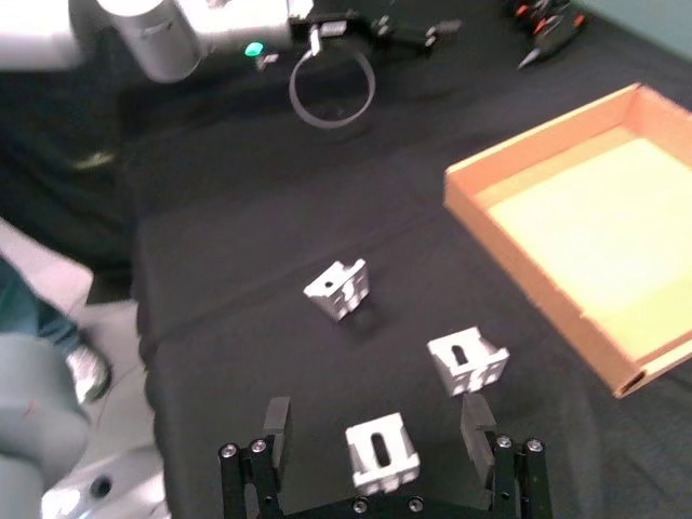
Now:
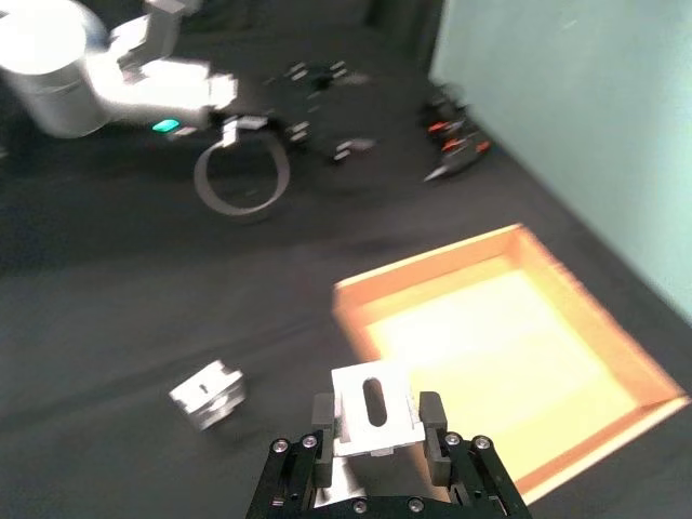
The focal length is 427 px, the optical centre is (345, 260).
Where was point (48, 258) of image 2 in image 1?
[174, 199]
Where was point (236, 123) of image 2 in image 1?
[318, 33]
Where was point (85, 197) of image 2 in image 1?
[194, 144]
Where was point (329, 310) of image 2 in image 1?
[441, 202]
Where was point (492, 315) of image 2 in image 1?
[618, 185]
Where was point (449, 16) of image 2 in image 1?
out of view
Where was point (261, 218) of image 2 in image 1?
[355, 134]
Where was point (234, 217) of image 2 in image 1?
[329, 137]
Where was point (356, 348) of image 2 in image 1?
[476, 235]
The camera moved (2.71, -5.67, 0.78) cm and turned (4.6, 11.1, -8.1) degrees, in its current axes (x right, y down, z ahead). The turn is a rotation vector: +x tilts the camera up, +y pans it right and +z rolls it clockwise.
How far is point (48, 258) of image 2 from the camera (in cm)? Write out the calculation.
Match in image 1: (174, 199)
Lens distortion: small
Corrected for the turn = (174, 199) rotated by (-4.6, -11.1, 8.1) degrees = (81, 197)
Shift in y = 197 - 258 = -61 px
Pixels from centre = 197 - 260 = -63 px
Depth = (focal length · move down - pixels from centre · move ahead) / shift = (427 · (-5.67) - (-63) · 0.78) / (-61) = (-2421.09 - (-49.14)) / (-61) = -2371.95 / (-61) = 38.9 cm
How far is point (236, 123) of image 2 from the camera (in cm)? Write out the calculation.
Match in image 1: (318, 33)
Lens distortion: small
Corrected for the turn = (318, 33) rotated by (-4.6, -11.1, 8.1) degrees = (266, 63)
Shift in y = 63 - 123 = -60 px
Pixels from centre = 63 - 260 = -197 px
Depth = (focal length · move down - pixels from centre · move ahead) / shift = (427 · (-5.67) - (-197) · 0.78) / (-60) = (-2421.09 - (-153.66)) / (-60) = -2267.43 / (-60) = 37.8 cm
